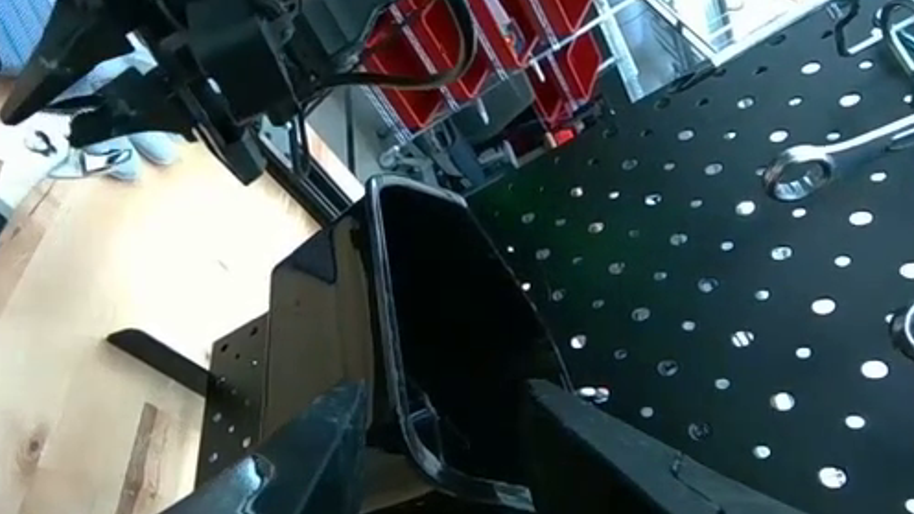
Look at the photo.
Question: If the robot's other arm moved the pliers at pixel (32, 148) into line with this gripper, toward which side of the image would it move it?
Answer: Right.

Question: which direction does the silver wrench at pixel (806, 168) have to move sideways to be centered in the pic?
Answer: Left.

Question: Based on this camera view, which vertical direction (down or up) decreases the gripper's distance from the silver wrench at pixel (806, 168)?
Answer: Up.

Question: Would a 20 cm advance of the gripper push its fingertips past the spot where they're even with the silver wrench at pixel (806, 168)?
Answer: Yes.

Question: If the gripper were moved 35 cm forward, would its fingertips stop short of the pliers at pixel (32, 148)?
Answer: No.

